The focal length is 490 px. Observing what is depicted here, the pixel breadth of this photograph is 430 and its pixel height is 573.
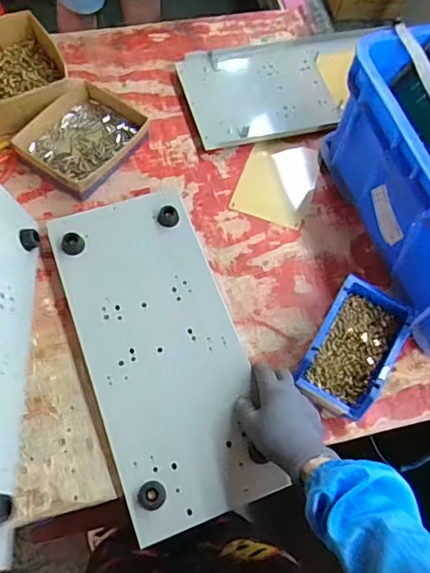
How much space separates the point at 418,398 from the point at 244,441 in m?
0.25

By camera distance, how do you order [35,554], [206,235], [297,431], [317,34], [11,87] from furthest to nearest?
1. [35,554]
2. [317,34]
3. [11,87]
4. [206,235]
5. [297,431]

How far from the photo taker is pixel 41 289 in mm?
695

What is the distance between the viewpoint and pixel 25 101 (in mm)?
778

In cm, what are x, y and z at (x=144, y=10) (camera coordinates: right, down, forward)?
(-22.0, -86.7, 156.2)

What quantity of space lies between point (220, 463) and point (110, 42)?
0.75 m

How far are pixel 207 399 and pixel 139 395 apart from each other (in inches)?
3.41

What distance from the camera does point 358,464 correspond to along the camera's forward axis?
0.46 m

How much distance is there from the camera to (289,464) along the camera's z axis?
510 millimetres

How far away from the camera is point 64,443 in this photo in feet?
2.01

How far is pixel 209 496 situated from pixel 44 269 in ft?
1.26

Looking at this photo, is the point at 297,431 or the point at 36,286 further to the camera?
the point at 36,286

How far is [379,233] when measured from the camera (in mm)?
719

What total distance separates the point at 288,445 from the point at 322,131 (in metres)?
0.53

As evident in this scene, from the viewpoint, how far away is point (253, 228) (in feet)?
2.49

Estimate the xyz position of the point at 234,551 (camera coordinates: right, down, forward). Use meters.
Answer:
(0.027, 0.367, 0.675)

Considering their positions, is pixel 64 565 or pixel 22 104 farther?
pixel 64 565

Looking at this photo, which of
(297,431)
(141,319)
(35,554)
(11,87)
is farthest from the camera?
(35,554)

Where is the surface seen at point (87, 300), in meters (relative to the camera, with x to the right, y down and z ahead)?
(-0.172, 0.019, 0.667)

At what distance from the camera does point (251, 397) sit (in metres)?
0.60

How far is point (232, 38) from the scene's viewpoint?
0.93 meters

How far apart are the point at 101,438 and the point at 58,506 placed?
87mm

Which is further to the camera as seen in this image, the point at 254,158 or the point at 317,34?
the point at 317,34
